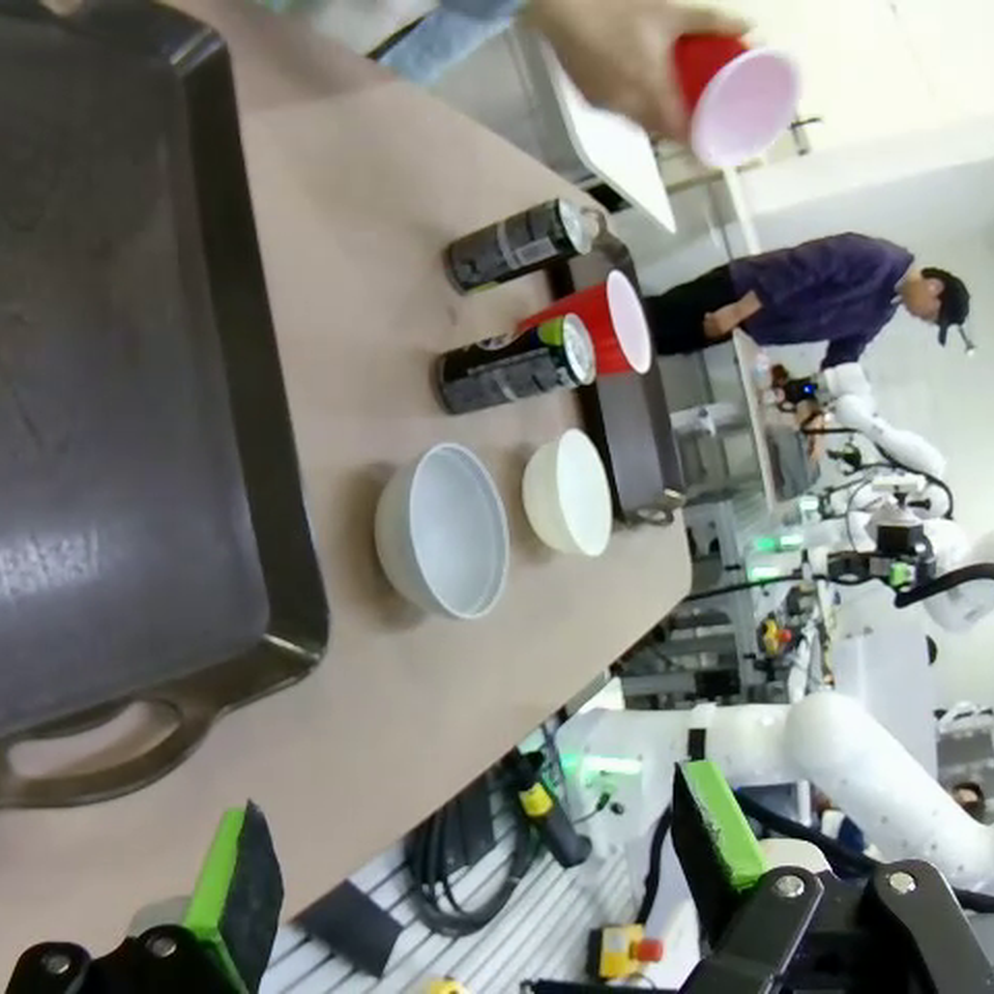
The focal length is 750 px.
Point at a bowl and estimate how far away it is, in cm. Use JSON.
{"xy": [440, 522], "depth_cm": 51.7}
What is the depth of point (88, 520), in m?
0.302
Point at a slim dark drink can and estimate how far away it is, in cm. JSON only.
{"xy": [547, 357], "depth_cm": 51.3}
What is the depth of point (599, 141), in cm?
120.6
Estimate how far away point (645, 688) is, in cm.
266.0
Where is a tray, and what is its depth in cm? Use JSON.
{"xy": [44, 529], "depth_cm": 28.2}
